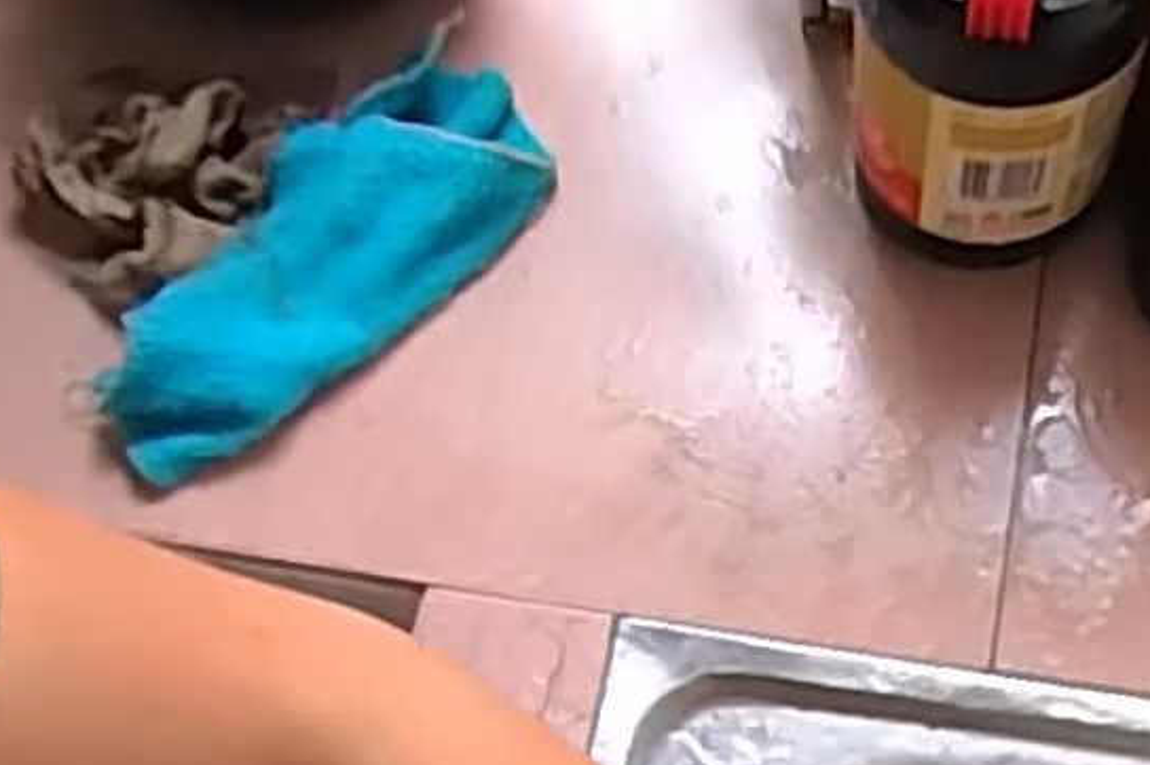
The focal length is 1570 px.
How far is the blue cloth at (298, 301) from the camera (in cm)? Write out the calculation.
Edges: (103, 428), (516, 98)
Actual span ≈ 21.4 cm
Span in the image = sqrt((516 - 103)^2 + (428 - 98)^2) = 529 px
Distance from the camera = focal length * actual span / span in the image = 1570 * 21.4 / 529 = 63.5 cm
